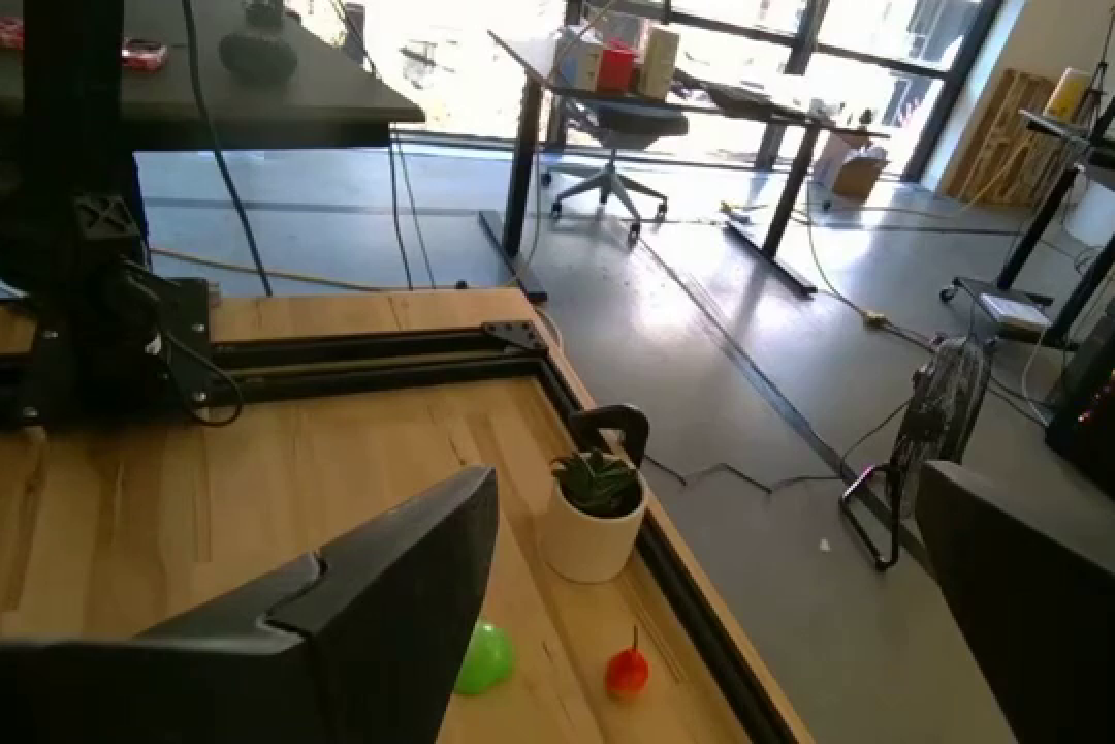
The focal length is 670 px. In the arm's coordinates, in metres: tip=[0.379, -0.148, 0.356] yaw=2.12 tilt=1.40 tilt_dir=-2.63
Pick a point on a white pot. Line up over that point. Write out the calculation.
White pot: pixel (591, 507)
Spot straight below the gripper: below the picture
Gap right in the picture ≈ -0.003 m
Gap up in the picture ≈ 0.300 m
Picture right, in the arm's axes = (cos(yaw), sin(yaw)) = (cos(2.12), sin(2.12)) = (-0.522, 0.853)
Picture up, in the arm's axes = (-sin(yaw), cos(yaw)) = (-0.853, -0.522)
Move = gap right · picture right + gap up · picture up = -0.003 · (-0.522, 0.853) + 0.300 · (-0.853, -0.522) = (-0.254, -0.159) m
New position = tip + move = (0.379, -0.148) + (-0.254, -0.159) = (0.125, -0.307) m
Distance to move = √((-0.254)² + (-0.159)²) = 0.300 m
Lined up to begin with (within 0.02 m)? 0.300 ≥ 0.02, so no
